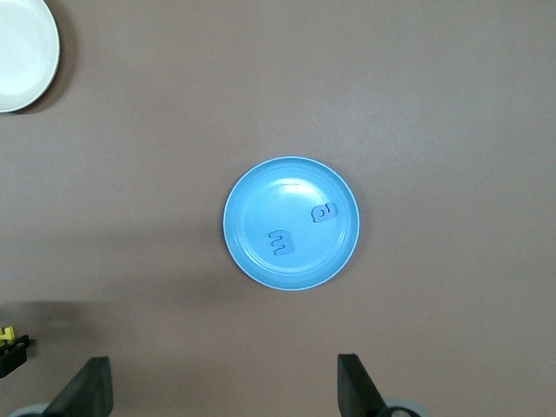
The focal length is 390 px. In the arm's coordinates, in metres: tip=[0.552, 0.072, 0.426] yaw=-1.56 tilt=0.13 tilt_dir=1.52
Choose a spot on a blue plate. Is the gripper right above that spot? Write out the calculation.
Blue plate: at (290, 223)
Going straight down, the gripper lands at: (276, 229)
Offset right in the image: about 0.021 m
Offset up in the image: about 0.009 m
Image right, in the arm's axes = (cos(yaw), sin(yaw)) = (cos(-1.56), sin(-1.56)) = (0.011, -1.000)
Image up, in the arm's axes = (-sin(yaw), cos(yaw)) = (1.000, 0.011)
Move = offset right * image right + offset up * image up = 0.021 * (0.011, -1.000) + 0.009 * (1.000, 0.011) = (0.009, -0.021) m
Goal = tip + move = (0.552, 0.072) + (0.009, -0.021) = (0.561, 0.051) m
Length of the move = sqrt(0.009^2 + (-0.021)^2) = 0.023 m
Lined up (within 0.02 m)? 0.023 >= 0.02, so no
